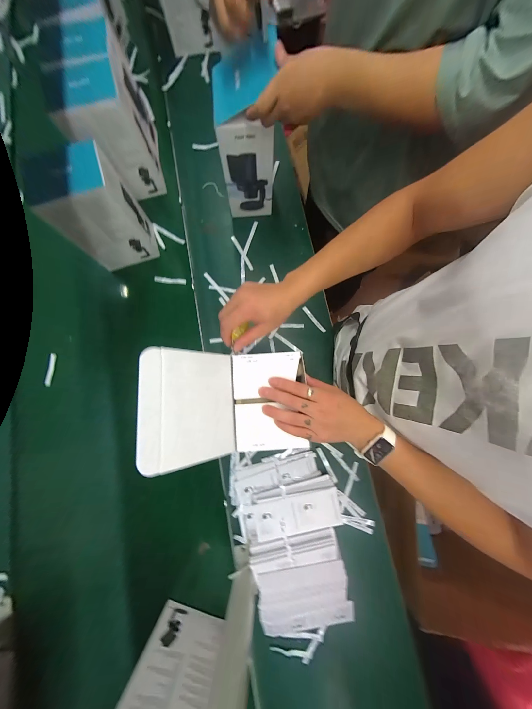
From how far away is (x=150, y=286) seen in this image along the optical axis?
32.30 inches

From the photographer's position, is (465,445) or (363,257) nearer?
(465,445)

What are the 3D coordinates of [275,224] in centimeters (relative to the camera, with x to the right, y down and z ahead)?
(2.7, -37.4, 67.0)

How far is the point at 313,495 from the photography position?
0.520 metres

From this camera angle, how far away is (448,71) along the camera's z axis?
28.7cm

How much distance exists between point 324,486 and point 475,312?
0.471m

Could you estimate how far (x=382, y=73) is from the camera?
32.9 centimetres

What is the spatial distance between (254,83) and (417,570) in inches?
60.61

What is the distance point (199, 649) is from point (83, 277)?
0.959m

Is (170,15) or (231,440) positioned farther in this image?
(170,15)

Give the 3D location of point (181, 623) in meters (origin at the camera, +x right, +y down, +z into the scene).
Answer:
(-0.170, 0.543, 0.469)

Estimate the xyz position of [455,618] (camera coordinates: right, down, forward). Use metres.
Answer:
(0.581, 0.810, 0.714)

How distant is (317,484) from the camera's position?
0.534m

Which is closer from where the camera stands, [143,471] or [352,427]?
[143,471]

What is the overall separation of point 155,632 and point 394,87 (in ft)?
3.322

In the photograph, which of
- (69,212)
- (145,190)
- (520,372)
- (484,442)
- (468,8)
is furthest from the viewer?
(145,190)

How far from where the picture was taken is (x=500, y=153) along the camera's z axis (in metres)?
0.227

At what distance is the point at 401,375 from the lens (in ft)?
1.017

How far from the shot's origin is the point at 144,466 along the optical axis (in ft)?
0.843

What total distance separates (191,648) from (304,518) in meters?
0.303

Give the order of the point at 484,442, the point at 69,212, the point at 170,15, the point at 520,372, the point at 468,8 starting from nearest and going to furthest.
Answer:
1. the point at 520,372
2. the point at 484,442
3. the point at 468,8
4. the point at 69,212
5. the point at 170,15

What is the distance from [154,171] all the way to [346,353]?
709 mm

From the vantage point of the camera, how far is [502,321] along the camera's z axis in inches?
7.36
